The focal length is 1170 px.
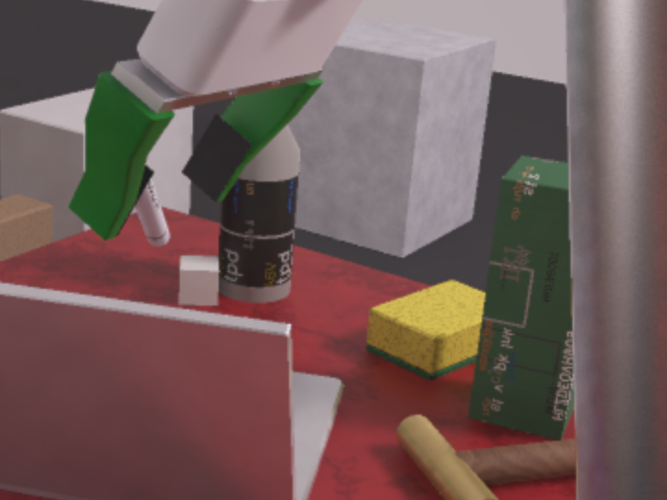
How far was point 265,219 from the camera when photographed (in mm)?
1050

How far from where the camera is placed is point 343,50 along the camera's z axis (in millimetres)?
2921

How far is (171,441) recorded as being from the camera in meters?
0.675

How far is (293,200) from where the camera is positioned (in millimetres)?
1066

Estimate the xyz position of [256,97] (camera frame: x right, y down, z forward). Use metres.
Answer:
(-0.033, -0.066, 0.506)

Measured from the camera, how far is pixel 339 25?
0.468 metres

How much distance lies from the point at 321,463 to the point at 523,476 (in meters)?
0.138

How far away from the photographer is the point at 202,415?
0.650 meters

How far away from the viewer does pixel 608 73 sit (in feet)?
0.803

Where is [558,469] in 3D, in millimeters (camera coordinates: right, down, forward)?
(153, 151, 822)

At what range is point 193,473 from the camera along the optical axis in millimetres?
695

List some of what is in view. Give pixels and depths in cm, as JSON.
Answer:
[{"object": "sponge", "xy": [428, 330], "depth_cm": 95.7}, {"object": "cube", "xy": [199, 280], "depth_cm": 105.2}]
